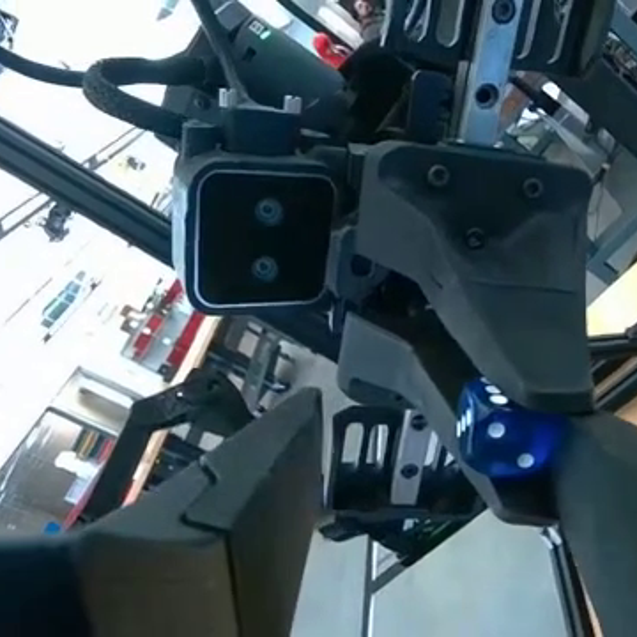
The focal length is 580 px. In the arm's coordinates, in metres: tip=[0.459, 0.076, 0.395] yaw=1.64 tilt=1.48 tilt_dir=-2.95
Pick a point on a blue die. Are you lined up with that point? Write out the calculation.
Blue die: at (512, 436)
Spot straight below the gripper: (461, 426)
Error right in the image ≈ 0.006 m
Error up in the image ≈ -0.004 m
Image right, in the arm's axes = (cos(yaw), sin(yaw)) = (cos(1.64), sin(1.64)) = (-0.069, 0.998)
Image up, in the arm's axes = (-sin(yaw), cos(yaw)) = (-0.998, -0.069)
Move = error right · image right + error up · image up = 0.006 · (-0.069, 0.998) + (-0.004) · (-0.998, -0.069) = (0.004, 0.006) m
New position = tip + move = (0.459, 0.076) + (0.004, 0.006) = (0.463, 0.082) m
Distance to move = √(0.004² + 0.006²) = 0.007 m
Lined up (within 0.02 m)? 0.007 < 0.02, so yes
